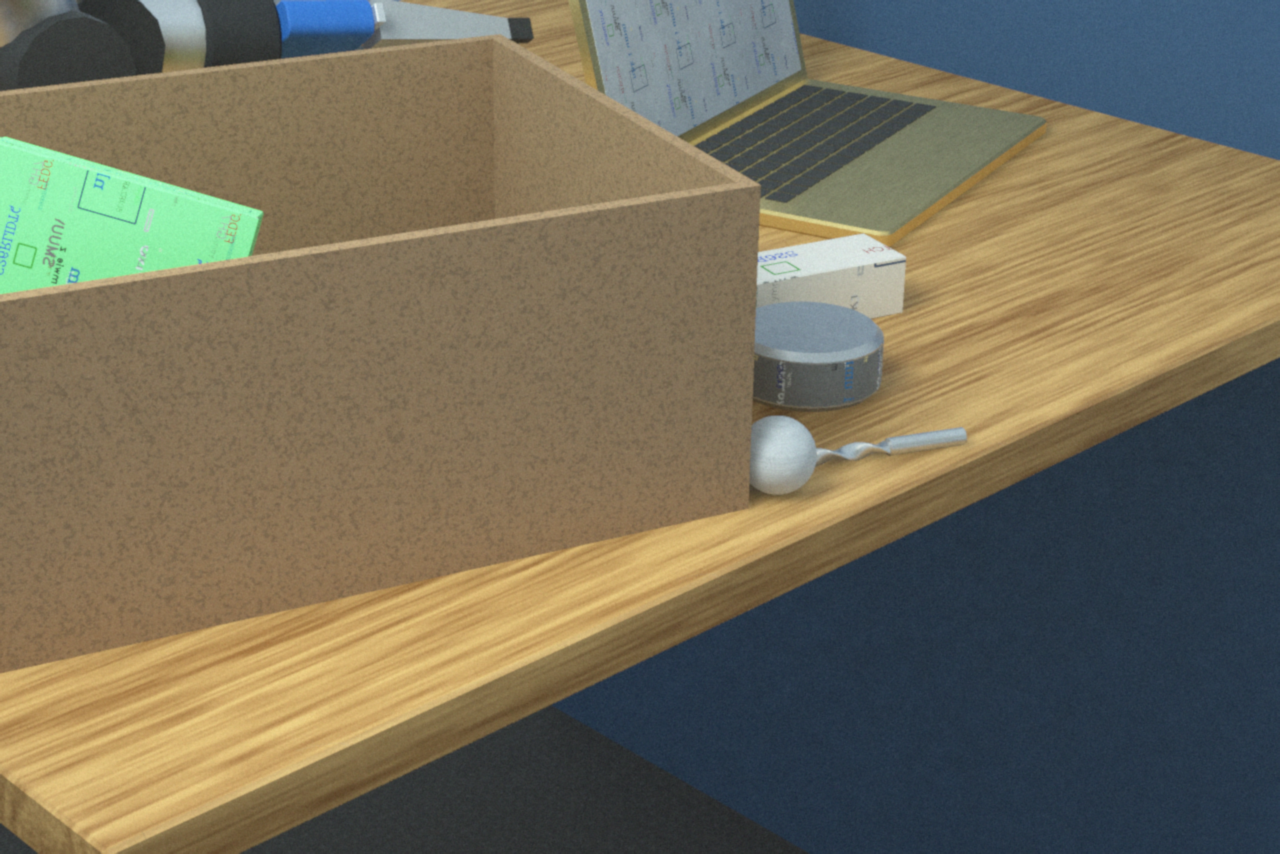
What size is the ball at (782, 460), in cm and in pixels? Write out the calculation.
True size ≈ 3.8 cm
Endpoints: (782, 493), (784, 417)
Size in the image = √((784 - 782)² + (493 - 417)²) = 76 px
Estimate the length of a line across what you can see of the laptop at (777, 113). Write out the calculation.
True size ≈ 28.9 cm
Endpoints: (572, 17), (956, 197)
Size in the image = √((956 - 572)² + (197 - 17)²) = 424 px
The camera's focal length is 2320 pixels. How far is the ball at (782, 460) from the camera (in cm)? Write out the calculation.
Depth = focal length × true size / size in the image = 2320 × 3.8 / 76 = 116.0 cm
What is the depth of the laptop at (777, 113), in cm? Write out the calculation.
Depth = focal length × true size / size in the image = 2320 × 28.9 / 424 = 158.1 cm
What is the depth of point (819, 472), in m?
1.200
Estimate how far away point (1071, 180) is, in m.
1.646
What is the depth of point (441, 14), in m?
1.510
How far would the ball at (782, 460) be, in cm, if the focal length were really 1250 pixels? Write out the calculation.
Depth = focal length × true size / size in the image = 1250 × 3.8 / 76 = 62.5 cm
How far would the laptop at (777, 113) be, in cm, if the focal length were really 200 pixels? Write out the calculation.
Depth = focal length × true size / size in the image = 200 × 28.9 / 424 = 13.6 cm
